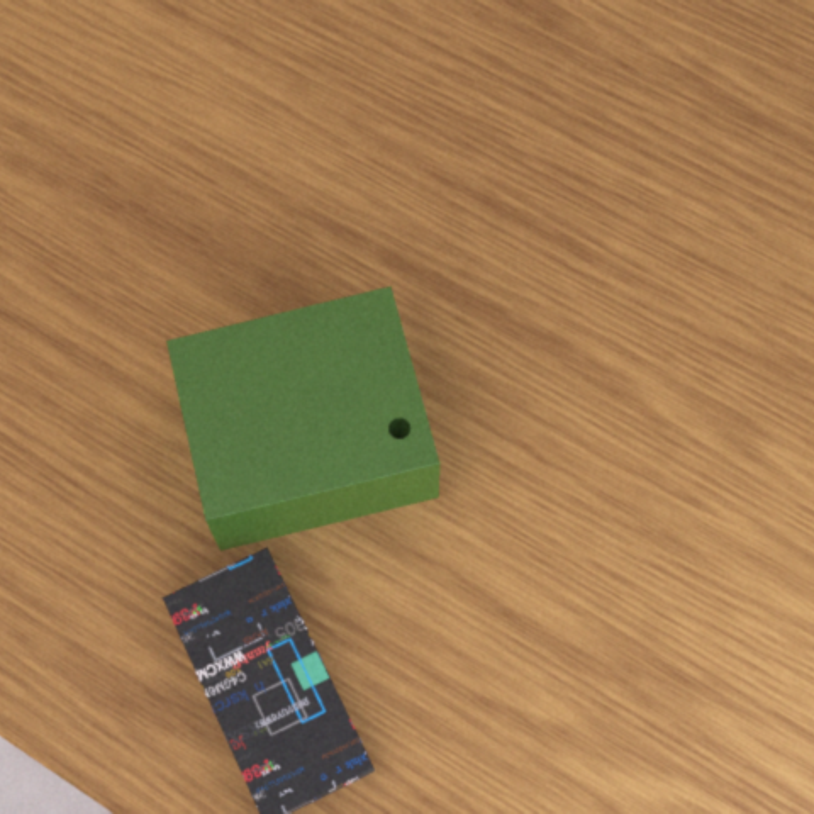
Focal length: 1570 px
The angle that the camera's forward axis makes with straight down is 19 deg.
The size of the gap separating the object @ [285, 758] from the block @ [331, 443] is 0.9 centimetres.
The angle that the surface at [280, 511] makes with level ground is 90 deg.
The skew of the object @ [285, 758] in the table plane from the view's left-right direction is 63 deg.
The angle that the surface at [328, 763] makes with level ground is 0 deg.
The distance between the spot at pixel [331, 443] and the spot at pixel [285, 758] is 18.1 centimetres.
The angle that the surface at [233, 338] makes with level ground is 0 deg.
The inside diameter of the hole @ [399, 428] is 1.3 centimetres.
